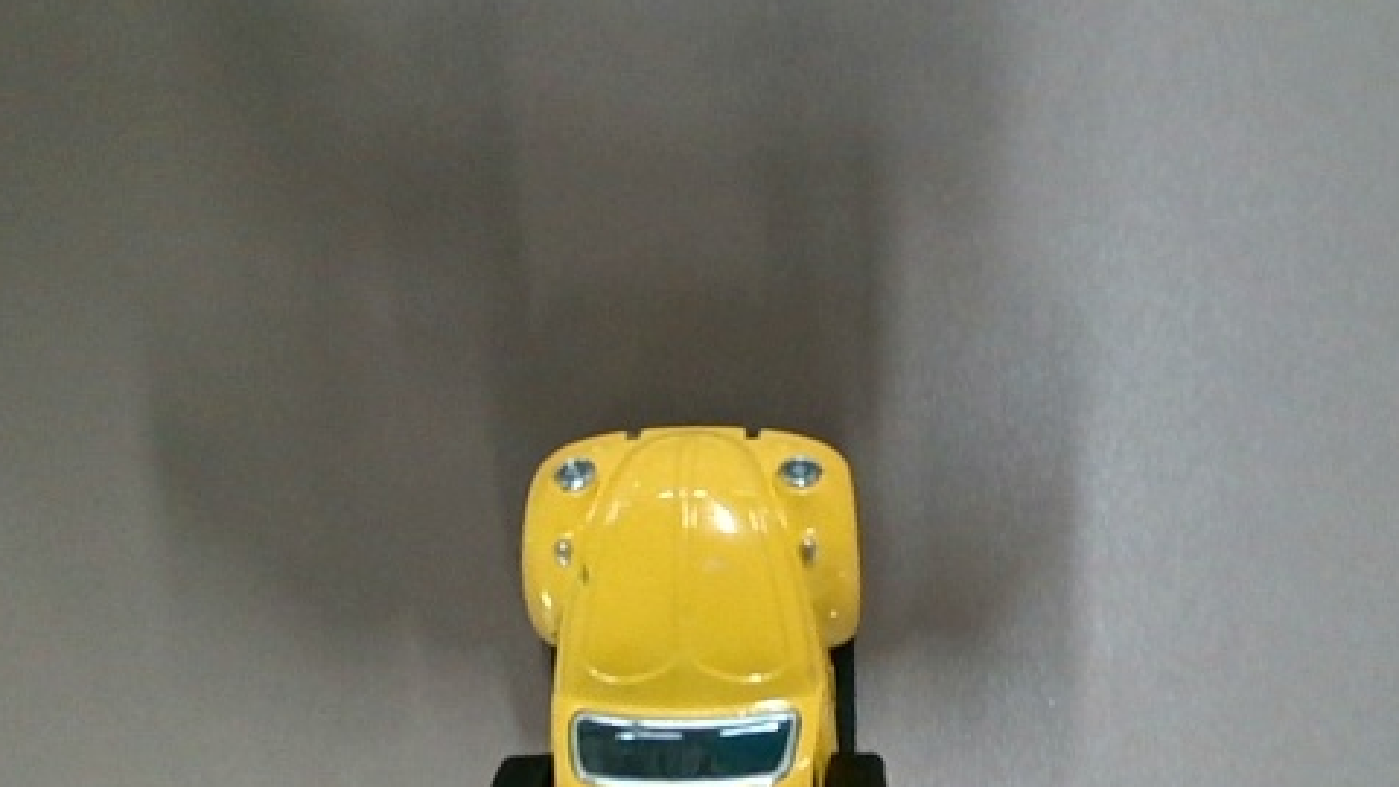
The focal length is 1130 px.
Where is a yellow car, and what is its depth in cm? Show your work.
Position in the image: (686, 552)
Edges: (555, 760), (823, 760)
Span in the image = 823 - 555 = 268 px
True span ≈ 3.2 cm
Depth = focal length · true span / span in the image = 1130 · 3.2 / 268 = 13.5 cm
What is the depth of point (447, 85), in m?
0.159
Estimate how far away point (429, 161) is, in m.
0.162
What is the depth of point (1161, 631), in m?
0.168
